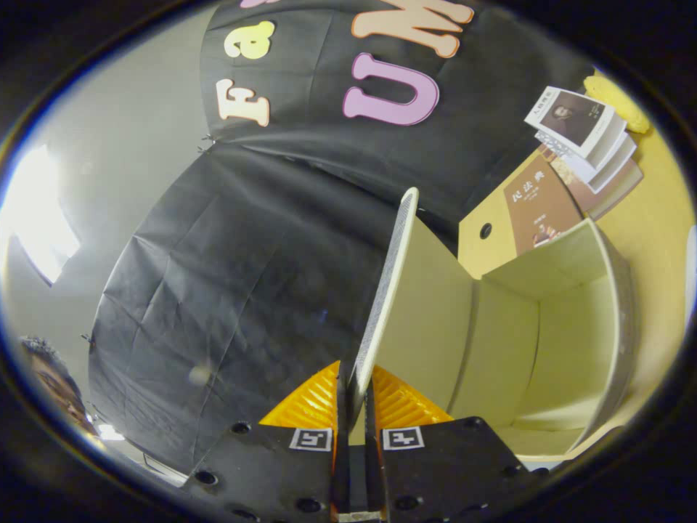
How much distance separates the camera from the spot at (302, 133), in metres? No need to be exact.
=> 0.89
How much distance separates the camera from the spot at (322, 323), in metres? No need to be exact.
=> 0.75
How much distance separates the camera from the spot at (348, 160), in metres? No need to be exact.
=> 0.95
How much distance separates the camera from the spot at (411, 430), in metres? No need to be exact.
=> 0.06
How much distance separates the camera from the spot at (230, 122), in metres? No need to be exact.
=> 0.93
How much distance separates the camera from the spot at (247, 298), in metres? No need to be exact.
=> 0.76
